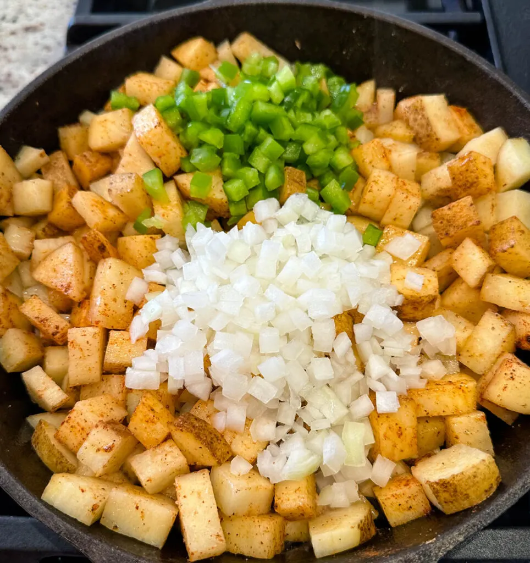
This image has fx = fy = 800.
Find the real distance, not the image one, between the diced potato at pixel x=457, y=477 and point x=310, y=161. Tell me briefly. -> The distance is about 158mm.
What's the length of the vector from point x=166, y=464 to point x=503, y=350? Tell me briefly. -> Close to 148mm.
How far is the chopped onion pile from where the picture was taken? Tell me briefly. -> About 344mm.
